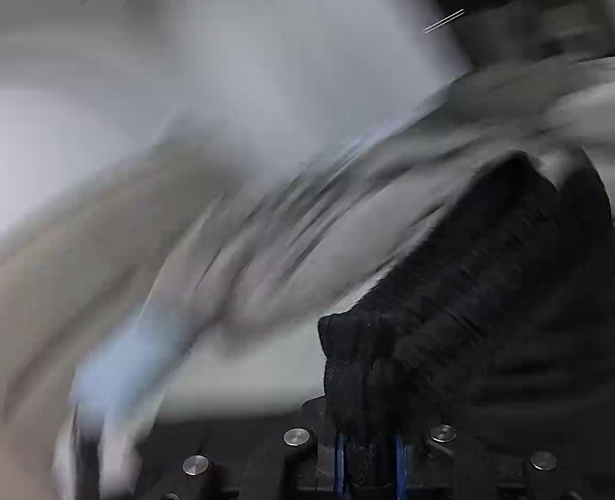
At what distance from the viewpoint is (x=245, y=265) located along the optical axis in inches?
30.65

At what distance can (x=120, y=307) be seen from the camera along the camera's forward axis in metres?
1.188

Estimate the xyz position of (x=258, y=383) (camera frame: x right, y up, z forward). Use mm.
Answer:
(-81, -202, 477)

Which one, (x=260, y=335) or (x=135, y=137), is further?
(x=135, y=137)

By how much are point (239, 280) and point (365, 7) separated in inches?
54.20

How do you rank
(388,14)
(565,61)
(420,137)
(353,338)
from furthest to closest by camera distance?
(388,14), (420,137), (565,61), (353,338)

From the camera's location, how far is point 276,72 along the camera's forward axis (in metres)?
1.480

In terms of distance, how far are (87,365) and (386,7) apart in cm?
185.7

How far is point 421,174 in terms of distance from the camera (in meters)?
0.612

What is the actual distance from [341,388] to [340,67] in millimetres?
1628

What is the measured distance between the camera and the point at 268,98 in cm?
154.3

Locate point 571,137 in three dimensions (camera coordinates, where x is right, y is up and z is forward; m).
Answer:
(0.438, 0.213, 0.409)

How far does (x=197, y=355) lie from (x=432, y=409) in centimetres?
72.6

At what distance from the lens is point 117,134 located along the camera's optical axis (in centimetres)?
144.8

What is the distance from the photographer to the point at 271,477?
0.196 feet

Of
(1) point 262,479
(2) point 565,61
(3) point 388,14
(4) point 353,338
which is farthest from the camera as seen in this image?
(3) point 388,14

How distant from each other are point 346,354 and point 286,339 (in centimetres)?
46.5

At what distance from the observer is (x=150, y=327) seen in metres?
0.914

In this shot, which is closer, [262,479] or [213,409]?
[262,479]

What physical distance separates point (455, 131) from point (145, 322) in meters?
0.978

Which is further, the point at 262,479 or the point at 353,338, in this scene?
the point at 353,338

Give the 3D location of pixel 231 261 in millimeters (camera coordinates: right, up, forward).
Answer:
(-186, -25, 790)

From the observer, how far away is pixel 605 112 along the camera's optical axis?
0.343 metres
